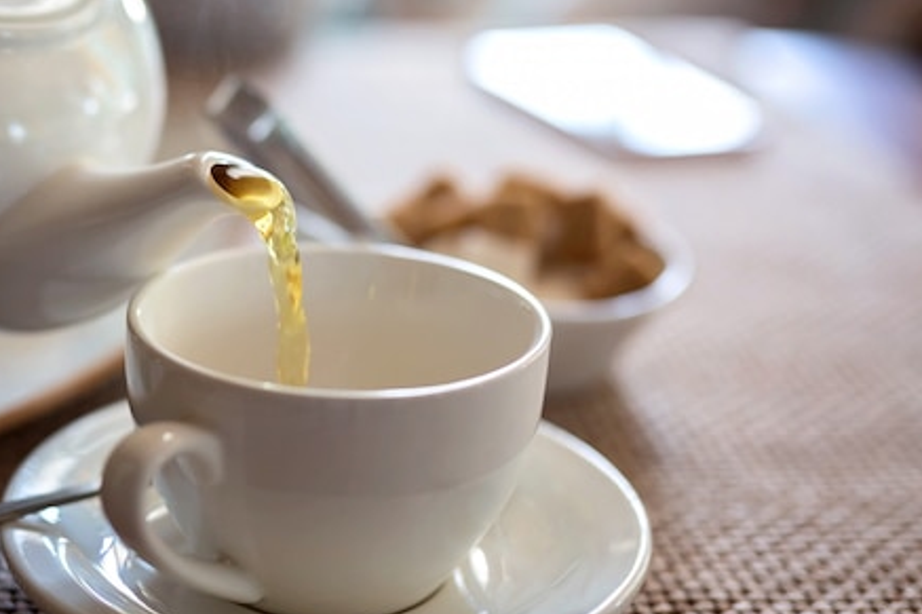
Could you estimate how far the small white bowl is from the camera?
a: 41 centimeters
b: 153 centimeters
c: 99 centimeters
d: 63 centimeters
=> d
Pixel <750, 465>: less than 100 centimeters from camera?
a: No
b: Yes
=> b
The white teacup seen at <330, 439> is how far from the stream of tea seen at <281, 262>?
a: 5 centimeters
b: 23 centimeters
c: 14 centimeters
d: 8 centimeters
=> d
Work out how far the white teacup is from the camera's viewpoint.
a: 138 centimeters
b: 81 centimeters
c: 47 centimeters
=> c
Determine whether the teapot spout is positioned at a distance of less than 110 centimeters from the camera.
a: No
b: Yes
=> b
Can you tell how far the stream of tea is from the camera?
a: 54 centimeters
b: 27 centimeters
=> a
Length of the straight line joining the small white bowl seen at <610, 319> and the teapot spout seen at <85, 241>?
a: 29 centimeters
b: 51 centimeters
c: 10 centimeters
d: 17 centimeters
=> d
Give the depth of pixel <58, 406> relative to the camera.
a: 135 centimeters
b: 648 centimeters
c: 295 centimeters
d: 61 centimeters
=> d
